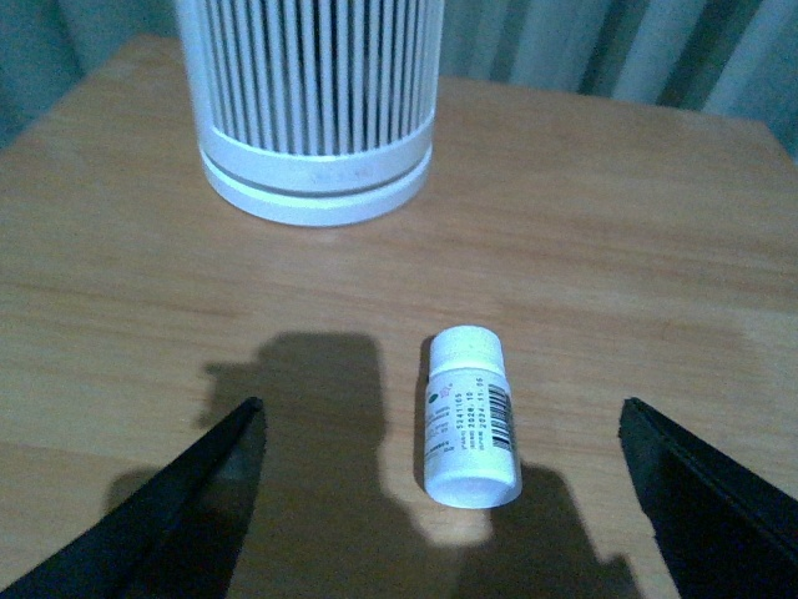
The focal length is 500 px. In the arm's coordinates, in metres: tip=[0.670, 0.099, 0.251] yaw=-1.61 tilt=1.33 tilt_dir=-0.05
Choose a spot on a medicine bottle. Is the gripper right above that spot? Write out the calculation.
Medicine bottle: at (471, 468)
Spot straight below the gripper: (410, 548)
Offset right in the picture ≈ 0.015 m
Offset up in the picture ≈ 0.014 m
Picture right, in the arm's axes = (cos(yaw), sin(yaw)) = (cos(-1.61), sin(-1.61)) = (-0.039, -0.999)
Picture up, in the arm's axes = (-sin(yaw), cos(yaw)) = (0.999, -0.039)
Move = offset right × picture right + offset up × picture up = 0.015 × (-0.039, -0.999) + 0.014 × (0.999, -0.039) = (0.013, -0.016) m
New position = tip + move = (0.670, 0.099) + (0.013, -0.016) = (0.683, 0.083) m
Distance to move = √(0.013² + (-0.016)²) = 0.021 m
Lined up (within 0.02 m)? 0.021 ≥ 0.02, so no
